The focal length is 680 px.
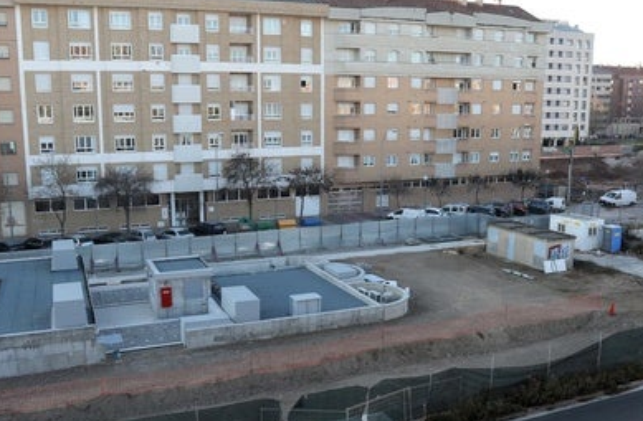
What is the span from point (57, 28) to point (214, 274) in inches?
909

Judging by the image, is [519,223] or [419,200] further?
[419,200]

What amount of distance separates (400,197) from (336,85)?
10.6m

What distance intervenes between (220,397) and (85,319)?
5872mm

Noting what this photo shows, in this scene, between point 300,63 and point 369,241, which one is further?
point 300,63

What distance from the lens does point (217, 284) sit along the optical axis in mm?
30432

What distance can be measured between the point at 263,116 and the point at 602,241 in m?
25.2

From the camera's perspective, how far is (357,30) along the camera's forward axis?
179ft

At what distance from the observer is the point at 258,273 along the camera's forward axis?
33014 mm

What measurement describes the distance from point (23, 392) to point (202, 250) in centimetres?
1799

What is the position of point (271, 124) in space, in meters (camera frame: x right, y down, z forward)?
(-3.80, -6.54, 51.88)

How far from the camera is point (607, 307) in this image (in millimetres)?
28593

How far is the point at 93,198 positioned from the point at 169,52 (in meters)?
11.6

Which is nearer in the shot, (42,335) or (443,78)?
(42,335)

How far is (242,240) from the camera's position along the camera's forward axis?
38.2 m

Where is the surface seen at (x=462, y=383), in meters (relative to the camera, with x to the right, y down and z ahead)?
(3.72, 4.61, 18.18)

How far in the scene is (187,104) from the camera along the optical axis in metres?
48.7

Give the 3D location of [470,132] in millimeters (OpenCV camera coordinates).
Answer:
(13131, -6873, 60868)

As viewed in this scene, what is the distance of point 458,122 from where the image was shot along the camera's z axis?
197 feet

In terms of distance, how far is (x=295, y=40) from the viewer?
171 feet

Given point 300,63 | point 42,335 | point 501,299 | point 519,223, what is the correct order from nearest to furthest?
1. point 42,335
2. point 501,299
3. point 519,223
4. point 300,63

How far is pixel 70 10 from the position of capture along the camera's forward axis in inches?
1773

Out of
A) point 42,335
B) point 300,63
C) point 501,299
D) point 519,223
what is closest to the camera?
point 42,335
